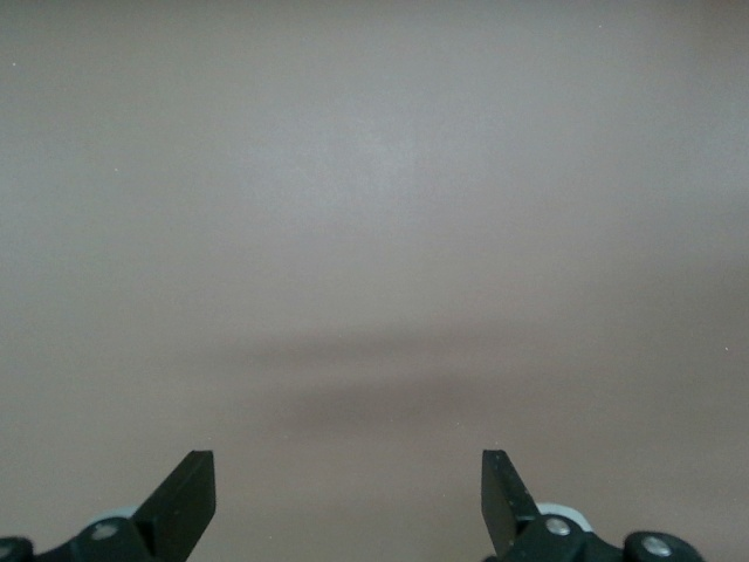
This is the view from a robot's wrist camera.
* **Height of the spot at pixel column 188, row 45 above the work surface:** 0.0 cm
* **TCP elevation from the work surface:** 43.4 cm
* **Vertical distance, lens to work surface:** 59.1 cm
